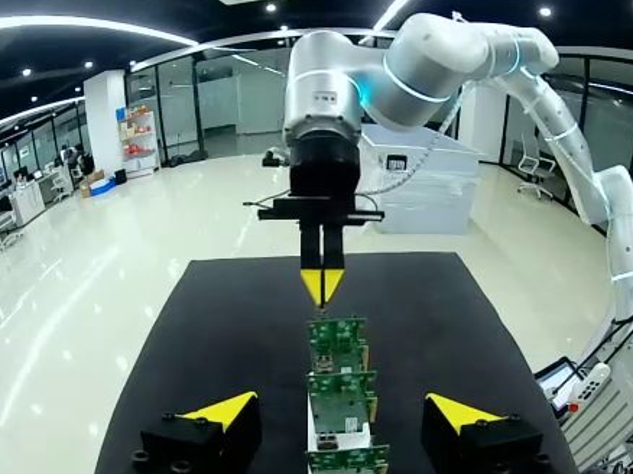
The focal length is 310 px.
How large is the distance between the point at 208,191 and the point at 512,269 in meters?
3.609

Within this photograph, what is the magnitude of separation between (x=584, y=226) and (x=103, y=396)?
17.139ft

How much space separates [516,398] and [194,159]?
6231 mm

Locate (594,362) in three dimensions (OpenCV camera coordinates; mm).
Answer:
(650, 265, 441)

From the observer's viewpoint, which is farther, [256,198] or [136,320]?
[256,198]

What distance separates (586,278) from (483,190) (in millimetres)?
2189

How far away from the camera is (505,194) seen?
12.429 ft

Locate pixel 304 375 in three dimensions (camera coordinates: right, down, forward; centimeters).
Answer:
(-2.2, 20.7, 42.7)

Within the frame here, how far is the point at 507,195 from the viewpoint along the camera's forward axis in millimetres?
3743

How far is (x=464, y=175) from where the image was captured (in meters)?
2.265

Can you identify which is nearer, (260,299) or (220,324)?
(220,324)

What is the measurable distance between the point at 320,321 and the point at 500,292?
76.89 inches

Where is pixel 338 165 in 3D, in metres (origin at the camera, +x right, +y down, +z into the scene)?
(0.019, -0.065, 0.271)

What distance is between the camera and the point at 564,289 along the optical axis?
1767mm

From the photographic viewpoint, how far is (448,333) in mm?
486

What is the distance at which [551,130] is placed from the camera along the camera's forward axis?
19.59 inches

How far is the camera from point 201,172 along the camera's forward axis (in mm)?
4844

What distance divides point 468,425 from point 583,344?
6.830 feet

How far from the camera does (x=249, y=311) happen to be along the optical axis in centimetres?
56.6

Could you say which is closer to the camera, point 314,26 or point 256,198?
point 256,198

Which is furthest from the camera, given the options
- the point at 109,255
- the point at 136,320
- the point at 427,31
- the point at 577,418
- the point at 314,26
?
the point at 314,26

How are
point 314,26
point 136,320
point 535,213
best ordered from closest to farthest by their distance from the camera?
point 136,320, point 535,213, point 314,26

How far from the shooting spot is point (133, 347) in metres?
1.496
